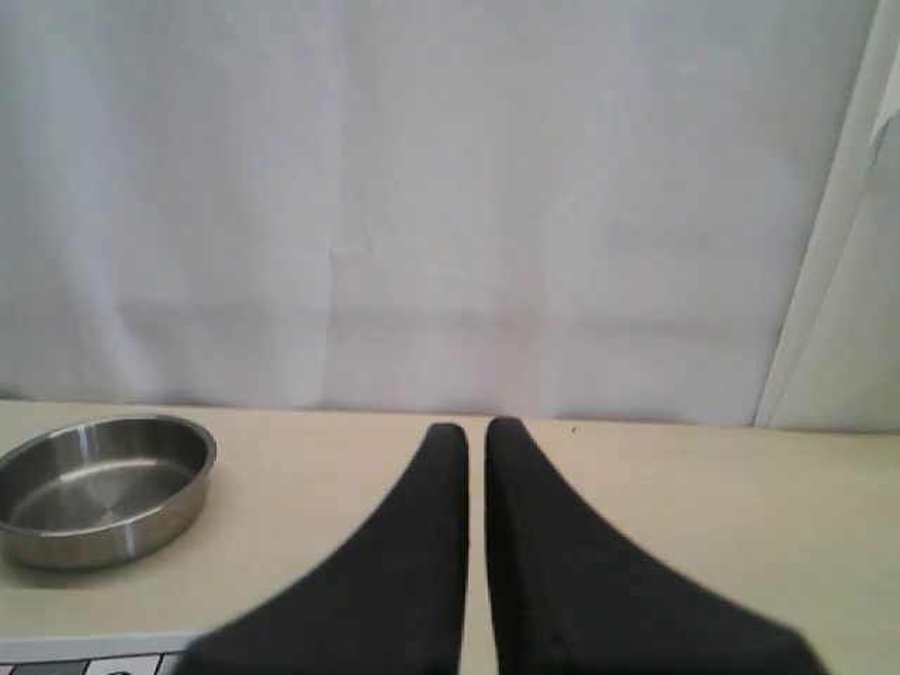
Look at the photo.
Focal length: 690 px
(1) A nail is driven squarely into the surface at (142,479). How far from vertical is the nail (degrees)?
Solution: Approx. 4 degrees.
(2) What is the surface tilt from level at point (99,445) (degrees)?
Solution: Approx. 71 degrees.
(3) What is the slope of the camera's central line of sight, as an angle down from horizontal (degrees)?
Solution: Approx. 22 degrees.
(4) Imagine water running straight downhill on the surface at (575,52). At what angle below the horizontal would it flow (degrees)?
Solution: Approx. 88 degrees.
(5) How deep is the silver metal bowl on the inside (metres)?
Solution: Approx. 0.044 m.
